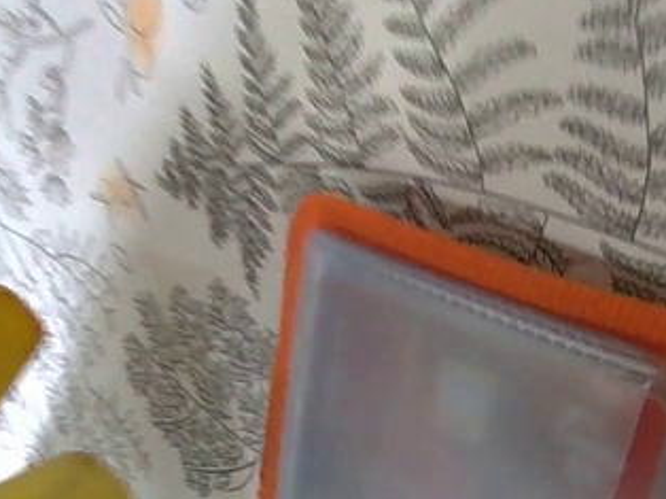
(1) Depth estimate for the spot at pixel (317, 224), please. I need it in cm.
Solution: About 13.4 cm.
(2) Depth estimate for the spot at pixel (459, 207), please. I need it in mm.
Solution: I'd estimate 130 mm.
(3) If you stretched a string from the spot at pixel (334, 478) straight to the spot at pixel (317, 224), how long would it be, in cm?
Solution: Somewhere around 4.2 cm.
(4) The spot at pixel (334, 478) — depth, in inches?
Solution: I'd estimate 5.3 in.
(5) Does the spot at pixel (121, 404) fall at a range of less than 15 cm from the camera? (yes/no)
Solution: No.
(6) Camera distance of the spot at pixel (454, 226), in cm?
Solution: I'd say 13.1 cm.
